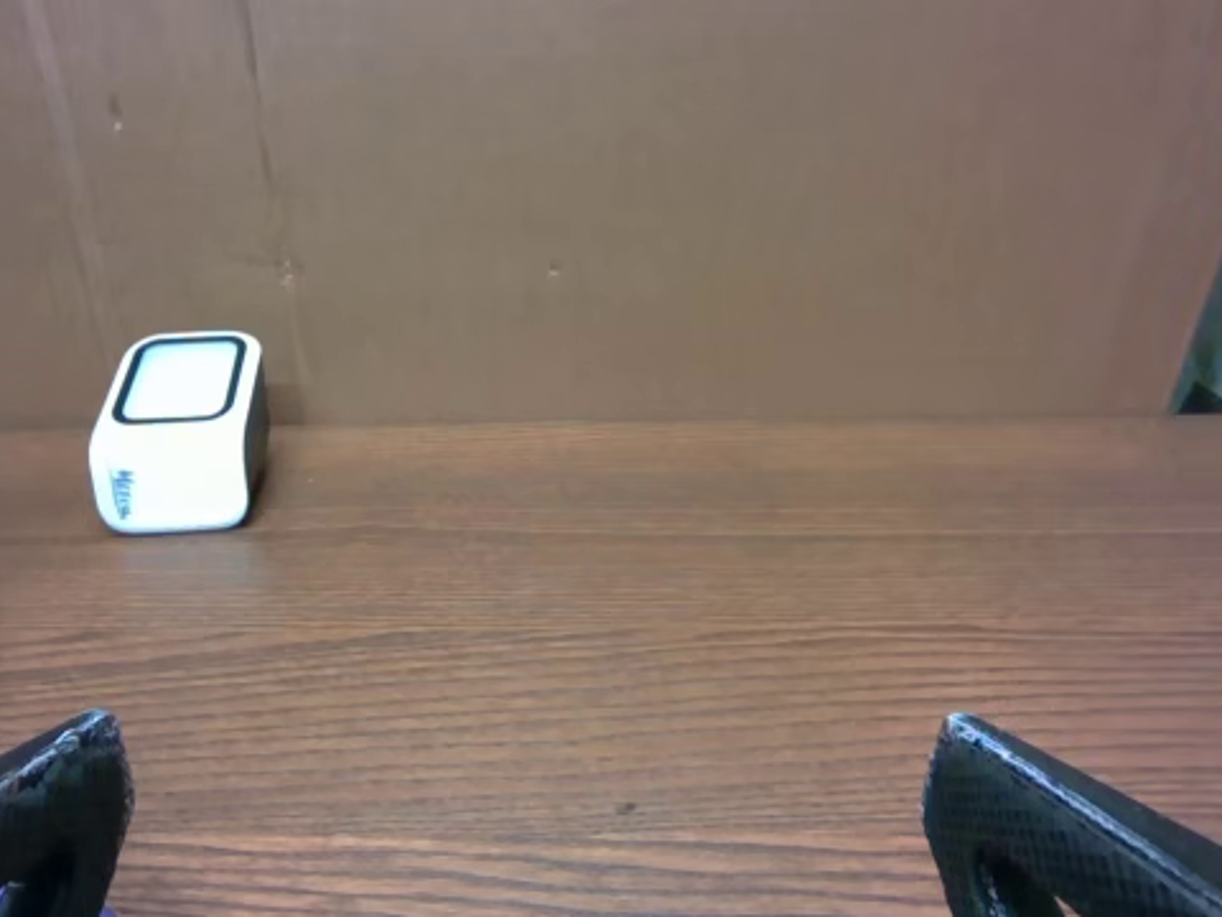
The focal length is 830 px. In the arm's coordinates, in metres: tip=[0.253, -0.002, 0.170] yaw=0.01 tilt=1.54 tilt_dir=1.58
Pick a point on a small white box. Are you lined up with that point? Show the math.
Small white box: at (182, 431)
Spot straight below the gripper: below the image
Offset right in the image: about -0.204 m
Offset up in the image: about 0.369 m
Image right, in the arm's axes = (cos(yaw), sin(yaw)) = (cos(0.01), sin(0.01)) = (1.000, 0.010)
Image up, in the arm's axes = (-sin(yaw), cos(yaw)) = (-0.010, 1.000)
Move = offset right * image right + offset up * image up = -0.204 * (1.000, 0.010) + 0.369 * (-0.010, 1.000) = (-0.208, 0.367) m
Target = tip + move = (0.253, -0.002) + (-0.208, 0.367) = (0.045, 0.365) m
Length of the move = sqrt((-0.208)^2 + 0.367^2) = 0.422 m
Lined up (within 0.02 m)? 0.422 >= 0.02, so no
